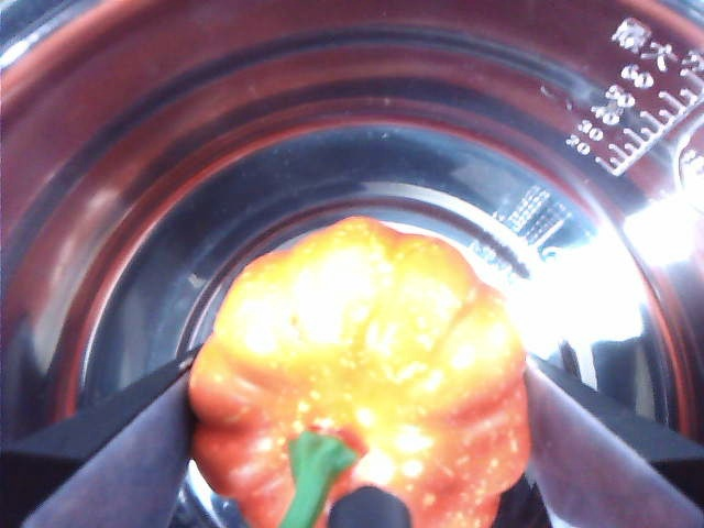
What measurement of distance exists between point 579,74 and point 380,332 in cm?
8.9

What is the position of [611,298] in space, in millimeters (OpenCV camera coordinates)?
(81, 12, 161)

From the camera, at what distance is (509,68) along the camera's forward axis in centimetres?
13.7

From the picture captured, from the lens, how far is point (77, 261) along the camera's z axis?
15.0 centimetres

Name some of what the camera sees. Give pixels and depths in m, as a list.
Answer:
- pumpkin (358,380): 0.091 m

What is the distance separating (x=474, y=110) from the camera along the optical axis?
0.15 meters

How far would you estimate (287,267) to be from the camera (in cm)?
10.1

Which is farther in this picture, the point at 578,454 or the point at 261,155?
the point at 261,155

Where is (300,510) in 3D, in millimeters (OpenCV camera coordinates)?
(-10, 40, 81)

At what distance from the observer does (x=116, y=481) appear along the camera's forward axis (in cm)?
8.8

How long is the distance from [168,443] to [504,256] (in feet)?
0.41

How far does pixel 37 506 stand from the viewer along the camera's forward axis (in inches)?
2.71

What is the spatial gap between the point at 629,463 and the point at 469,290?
4.0 centimetres

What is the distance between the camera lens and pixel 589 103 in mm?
134

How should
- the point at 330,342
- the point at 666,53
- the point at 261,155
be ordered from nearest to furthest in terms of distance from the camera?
the point at 330,342 → the point at 666,53 → the point at 261,155

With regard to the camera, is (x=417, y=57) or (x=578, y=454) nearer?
(x=578, y=454)

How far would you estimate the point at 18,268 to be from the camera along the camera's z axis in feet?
0.43

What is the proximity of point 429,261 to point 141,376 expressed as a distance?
121mm
